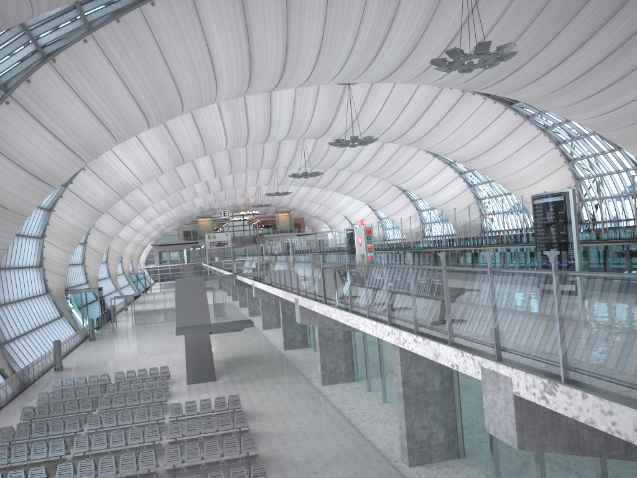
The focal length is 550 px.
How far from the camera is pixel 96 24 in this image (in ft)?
76.8

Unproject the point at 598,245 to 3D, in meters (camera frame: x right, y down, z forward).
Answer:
(5.25, 0.12, 10.36)

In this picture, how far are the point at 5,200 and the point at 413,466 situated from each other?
914 inches

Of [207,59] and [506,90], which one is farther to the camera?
[506,90]

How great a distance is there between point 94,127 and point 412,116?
2998cm

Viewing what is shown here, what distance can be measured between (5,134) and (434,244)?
19.7m

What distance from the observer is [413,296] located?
281 inches

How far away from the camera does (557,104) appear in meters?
39.3

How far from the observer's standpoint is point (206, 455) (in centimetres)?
1625

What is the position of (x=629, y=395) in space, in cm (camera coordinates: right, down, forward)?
(209, 105, 371)

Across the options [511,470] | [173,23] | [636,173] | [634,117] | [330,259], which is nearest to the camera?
[330,259]

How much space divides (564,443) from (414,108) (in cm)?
4606

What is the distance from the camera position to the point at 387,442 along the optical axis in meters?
17.4

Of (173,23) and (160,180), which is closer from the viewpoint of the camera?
(173,23)

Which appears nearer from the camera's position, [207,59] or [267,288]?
[267,288]

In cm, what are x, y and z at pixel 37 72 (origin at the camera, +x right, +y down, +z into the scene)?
(-1217, -719, 2384)

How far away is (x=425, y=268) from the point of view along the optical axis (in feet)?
22.1

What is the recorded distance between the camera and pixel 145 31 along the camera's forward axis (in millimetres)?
24878

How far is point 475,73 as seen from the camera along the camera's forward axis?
117ft

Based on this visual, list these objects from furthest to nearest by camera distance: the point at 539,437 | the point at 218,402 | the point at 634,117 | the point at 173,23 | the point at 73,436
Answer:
1. the point at 634,117
2. the point at 173,23
3. the point at 218,402
4. the point at 73,436
5. the point at 539,437

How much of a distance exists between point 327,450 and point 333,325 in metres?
4.54

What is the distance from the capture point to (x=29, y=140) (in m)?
26.0

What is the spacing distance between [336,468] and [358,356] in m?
9.50
